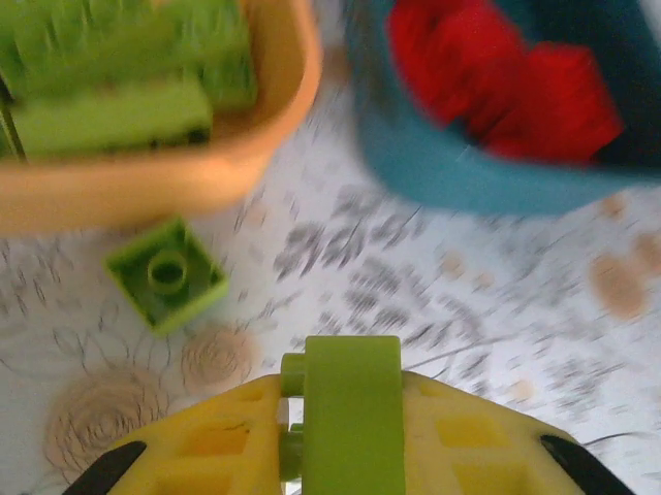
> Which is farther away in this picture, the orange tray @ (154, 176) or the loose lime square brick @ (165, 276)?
The loose lime square brick, it's more distant.
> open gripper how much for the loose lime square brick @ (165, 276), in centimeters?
About 3 centimeters across.
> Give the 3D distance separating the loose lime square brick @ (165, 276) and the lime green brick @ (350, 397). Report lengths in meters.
I get 0.10 meters.
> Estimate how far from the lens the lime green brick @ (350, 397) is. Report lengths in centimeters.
The camera is 7 centimeters from the lime green brick @ (350, 397).
